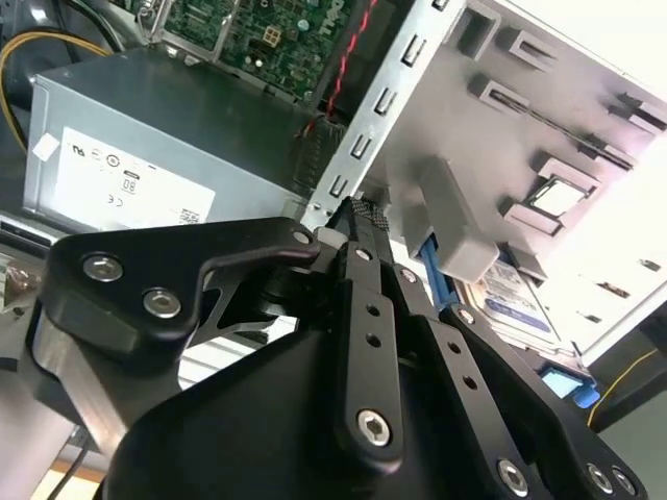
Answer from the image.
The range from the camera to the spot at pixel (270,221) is 11.3 centimeters.
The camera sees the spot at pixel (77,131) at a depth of 20.1 centimeters.
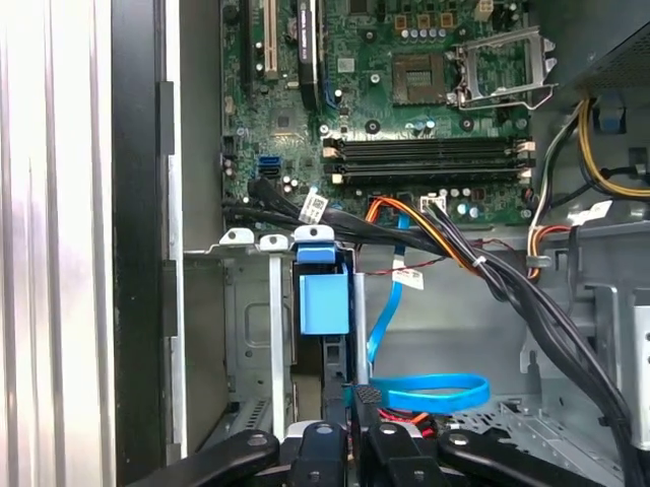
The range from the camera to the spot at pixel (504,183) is 31.7 centimeters.
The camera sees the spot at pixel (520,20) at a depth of 31.9 centimeters.
